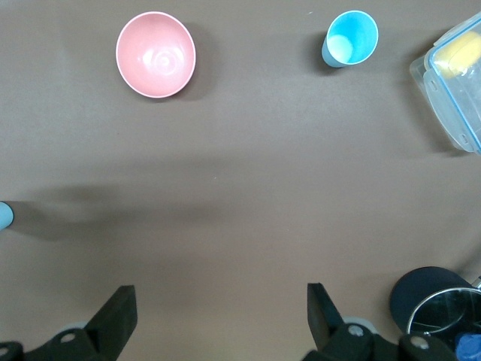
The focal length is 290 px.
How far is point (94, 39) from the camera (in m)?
0.526
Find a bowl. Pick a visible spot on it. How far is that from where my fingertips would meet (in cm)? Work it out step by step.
Where the fingertips would meet: pixel (223, 287), depth ≈ 16.4 cm
Bowl: pixel (155, 48), depth ≈ 51.3 cm
Forward = object depth − fingertip depth = 51.3 − 16.4 = 34.9 cm
Right of the fingertips ≈ -14.3 cm
Down from the fingertips ≈ -29.6 cm
Straight-line distance = √(forward² + right² + down²) = √(34.9² + (-14.3)² + (-29.6)²) = 47.9 cm
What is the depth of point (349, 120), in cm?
53.5
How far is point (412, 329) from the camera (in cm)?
56.6
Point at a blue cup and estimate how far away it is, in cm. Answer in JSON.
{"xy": [351, 39], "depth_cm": 49.8}
